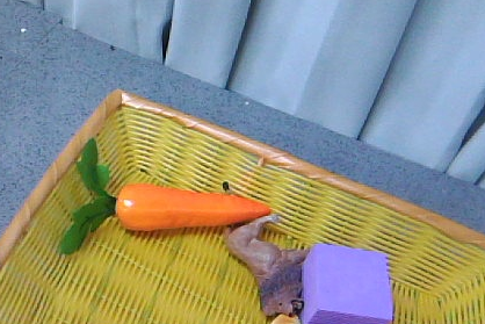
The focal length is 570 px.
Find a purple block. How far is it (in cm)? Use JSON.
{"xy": [347, 295], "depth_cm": 43.8}
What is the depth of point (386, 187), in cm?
61.3
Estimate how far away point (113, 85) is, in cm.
62.4
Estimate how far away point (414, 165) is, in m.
0.645
